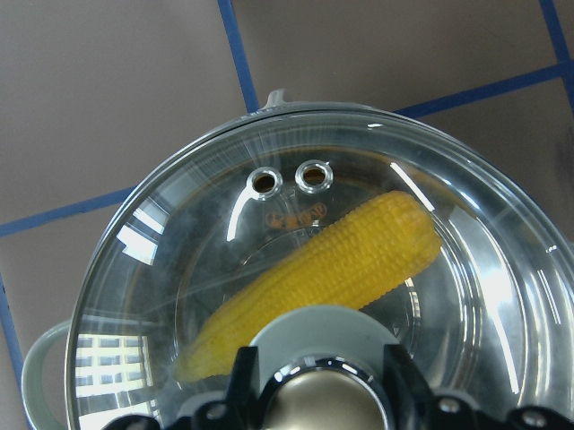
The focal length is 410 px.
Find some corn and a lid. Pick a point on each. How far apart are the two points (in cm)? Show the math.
Corn: at (386, 241), depth ≈ 22.8 cm
Lid: at (467, 302), depth ≈ 23.8 cm
Offset across the image ≈ 6.1 cm
Depth offset = 23.8 − 22.8 = 1.0 cm
Total distance = √(offset across the image² + depth offset²) = √(6.1² + 1.0²) = 6.2 cm
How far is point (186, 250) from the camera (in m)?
0.253
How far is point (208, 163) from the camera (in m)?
0.219
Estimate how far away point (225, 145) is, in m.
0.214
